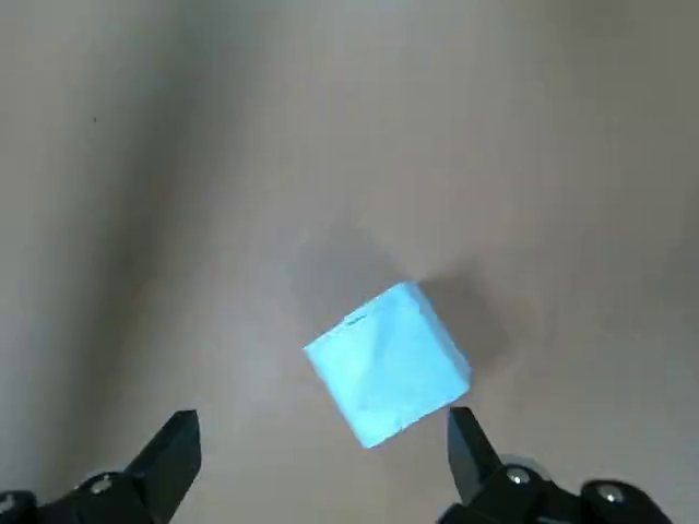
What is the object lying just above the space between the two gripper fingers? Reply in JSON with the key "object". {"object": "light blue block"}
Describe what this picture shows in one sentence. A light blue block sits on a plain greyish-beige surface, with the two black fingers of a gripper reaching in from the bottom of the view.
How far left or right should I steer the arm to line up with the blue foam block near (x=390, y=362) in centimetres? Right by 2.8 centimeters.
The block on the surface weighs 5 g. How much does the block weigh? 5 g
